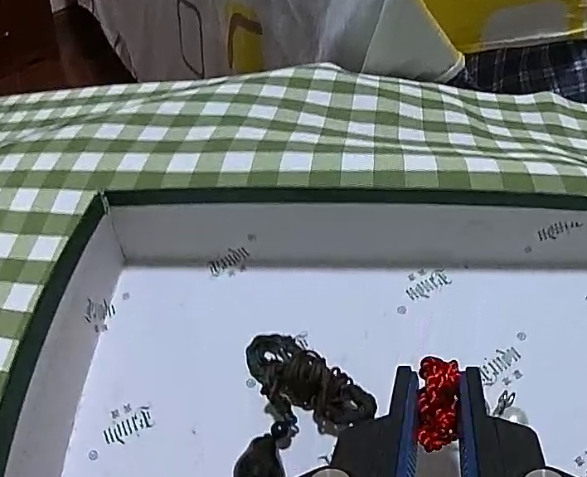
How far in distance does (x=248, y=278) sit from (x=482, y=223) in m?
0.091

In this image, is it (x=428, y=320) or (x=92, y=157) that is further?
(x=92, y=157)

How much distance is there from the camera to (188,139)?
271mm

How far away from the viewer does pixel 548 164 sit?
0.223m

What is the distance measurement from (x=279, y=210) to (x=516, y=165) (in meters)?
0.117

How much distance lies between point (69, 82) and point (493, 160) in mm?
1674

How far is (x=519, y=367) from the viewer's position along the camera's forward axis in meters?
0.157

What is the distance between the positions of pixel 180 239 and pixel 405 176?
4.03 inches

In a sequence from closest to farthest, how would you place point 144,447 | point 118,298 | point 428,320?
point 144,447, point 428,320, point 118,298

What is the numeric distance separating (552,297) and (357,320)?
0.250 feet

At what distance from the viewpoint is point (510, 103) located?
0.334 metres

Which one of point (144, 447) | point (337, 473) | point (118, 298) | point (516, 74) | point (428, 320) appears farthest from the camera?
point (516, 74)

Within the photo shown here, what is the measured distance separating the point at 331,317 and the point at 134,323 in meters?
0.075

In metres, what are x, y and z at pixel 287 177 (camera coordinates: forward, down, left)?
(0.234, -0.028, 0.003)

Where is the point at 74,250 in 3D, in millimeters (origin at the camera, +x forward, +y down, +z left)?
(172, 4, 80)

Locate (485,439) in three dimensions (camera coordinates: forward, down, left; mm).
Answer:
(84, 37, -34)

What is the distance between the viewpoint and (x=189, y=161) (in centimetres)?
25.3

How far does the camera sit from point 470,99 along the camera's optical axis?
1.108 ft

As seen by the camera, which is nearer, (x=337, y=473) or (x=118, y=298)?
(x=337, y=473)

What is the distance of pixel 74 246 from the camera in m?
0.172

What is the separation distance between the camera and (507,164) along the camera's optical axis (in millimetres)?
225

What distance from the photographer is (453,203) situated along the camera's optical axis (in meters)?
0.177
